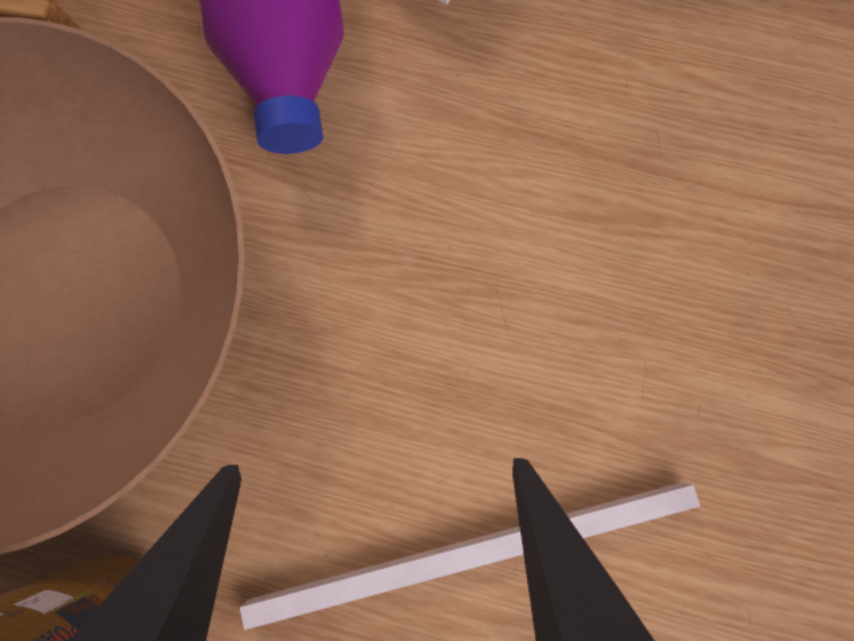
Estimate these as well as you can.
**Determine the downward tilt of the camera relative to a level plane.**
81 deg

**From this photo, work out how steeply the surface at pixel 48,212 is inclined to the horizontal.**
0 deg

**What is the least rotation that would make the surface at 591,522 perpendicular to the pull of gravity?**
0 deg

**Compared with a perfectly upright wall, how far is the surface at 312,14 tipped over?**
37 deg

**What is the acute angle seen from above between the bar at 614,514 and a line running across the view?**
15 deg

